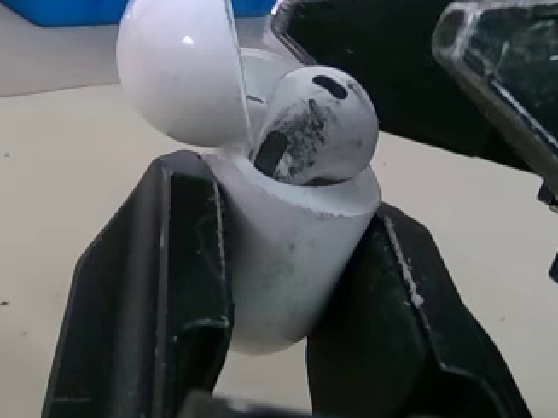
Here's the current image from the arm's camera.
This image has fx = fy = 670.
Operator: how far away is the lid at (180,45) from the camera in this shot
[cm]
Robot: Looks like 6.8 cm.
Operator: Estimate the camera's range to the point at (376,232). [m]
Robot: Estimated at 0.076 m.
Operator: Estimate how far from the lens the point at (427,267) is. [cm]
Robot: I'd estimate 7.2 cm.
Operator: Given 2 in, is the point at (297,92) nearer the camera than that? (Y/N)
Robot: N
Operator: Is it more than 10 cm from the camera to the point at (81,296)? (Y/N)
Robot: N
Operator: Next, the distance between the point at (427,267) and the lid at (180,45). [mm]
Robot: Close to 34 mm.
